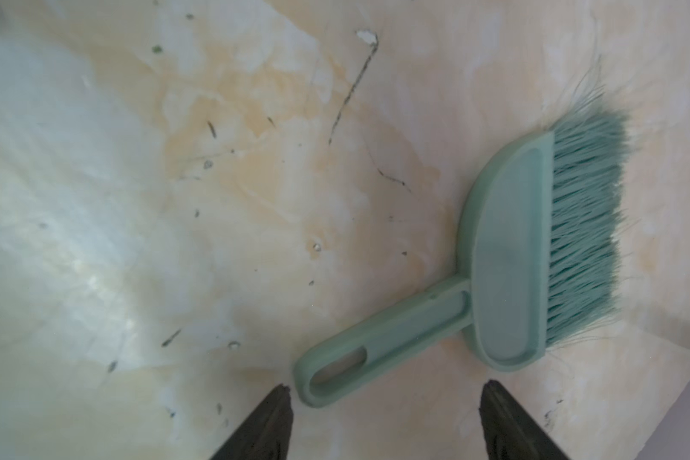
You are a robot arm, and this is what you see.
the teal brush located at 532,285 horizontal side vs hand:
right
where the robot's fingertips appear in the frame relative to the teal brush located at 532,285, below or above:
below
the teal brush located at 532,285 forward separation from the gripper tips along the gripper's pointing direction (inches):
2.7
